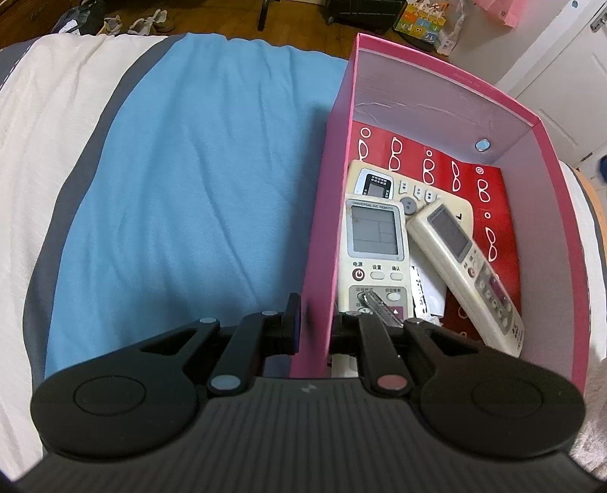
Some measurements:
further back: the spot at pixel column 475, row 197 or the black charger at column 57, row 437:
Not in this picture.
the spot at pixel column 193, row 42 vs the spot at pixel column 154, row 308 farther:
spot at pixel column 193, row 42
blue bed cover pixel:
column 189, row 190
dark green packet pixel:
Dark green packet not found.
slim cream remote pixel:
column 467, row 266
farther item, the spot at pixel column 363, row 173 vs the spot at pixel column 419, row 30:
spot at pixel column 419, row 30
